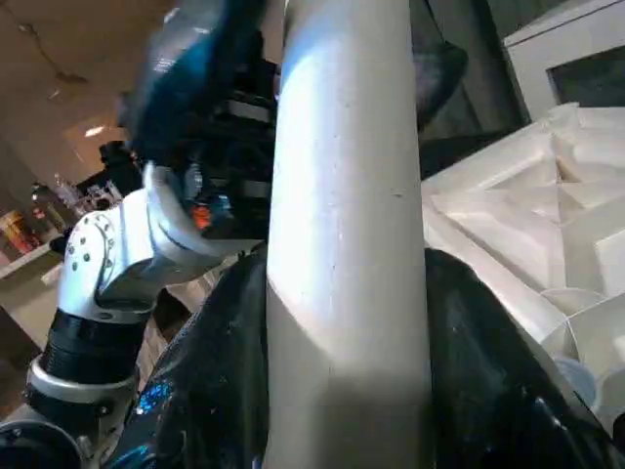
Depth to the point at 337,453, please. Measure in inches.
2.9in
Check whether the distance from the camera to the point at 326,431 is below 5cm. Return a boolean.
False
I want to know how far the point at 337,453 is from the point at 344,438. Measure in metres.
0.003m
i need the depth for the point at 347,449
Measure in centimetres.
7.5cm
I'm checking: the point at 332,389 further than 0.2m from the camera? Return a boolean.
False
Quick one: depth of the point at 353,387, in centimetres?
7.5cm
